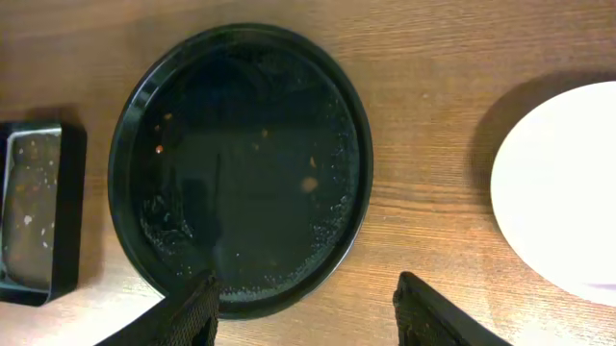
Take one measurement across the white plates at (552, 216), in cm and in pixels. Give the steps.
Actual size ≈ 16.9 cm
Endpoints: (552, 97), (552, 283)
Size in the image = 283 - 97 = 186 px
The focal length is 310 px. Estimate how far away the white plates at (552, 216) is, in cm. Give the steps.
Distance = focal length × actual size / size in the image = 310 × 16.9 / 186 = 28.2 cm
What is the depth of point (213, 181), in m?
0.41
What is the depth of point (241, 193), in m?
0.39
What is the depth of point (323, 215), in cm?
35.7
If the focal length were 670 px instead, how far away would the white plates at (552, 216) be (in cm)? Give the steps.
Distance = focal length × actual size / size in the image = 670 × 16.9 / 186 = 60.9 cm
